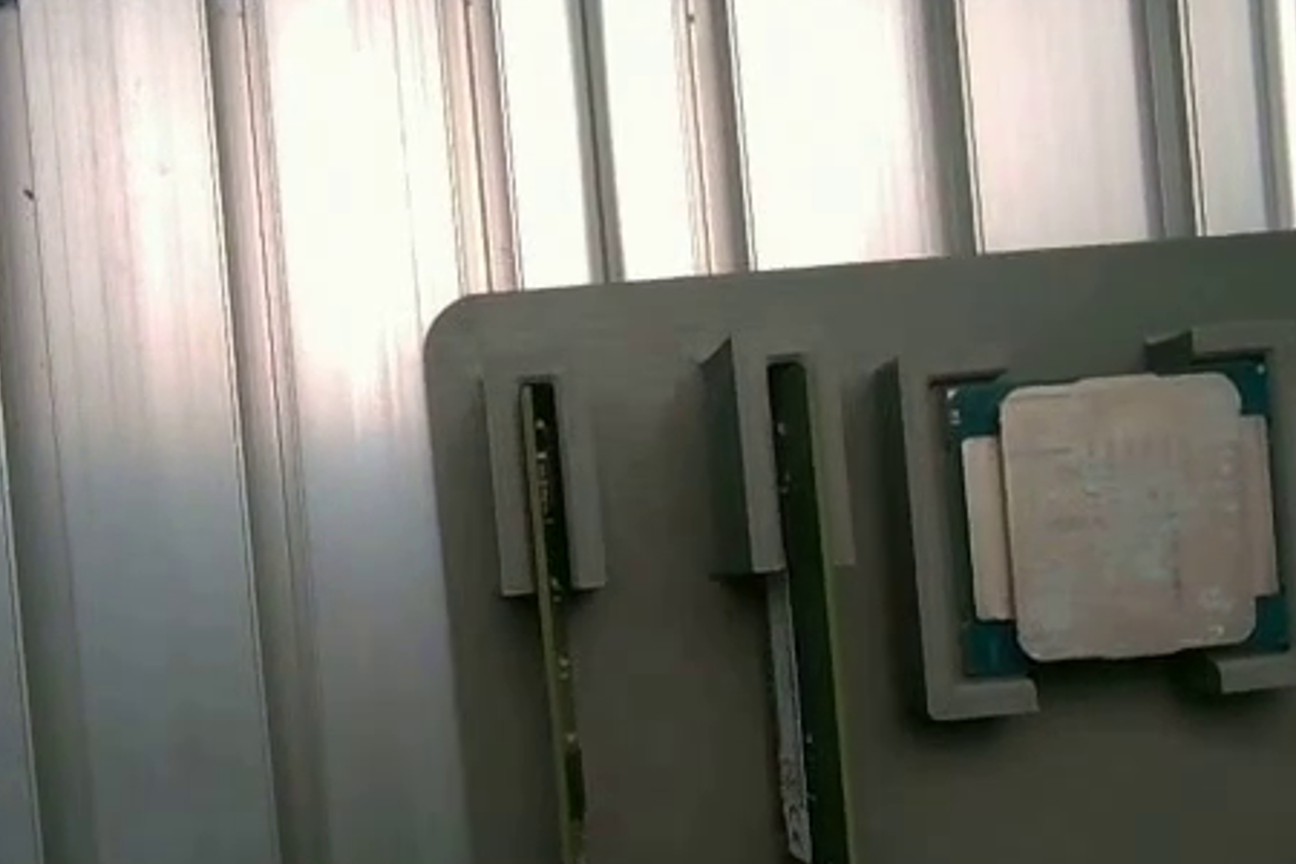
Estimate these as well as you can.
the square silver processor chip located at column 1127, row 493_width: 4.0 cm
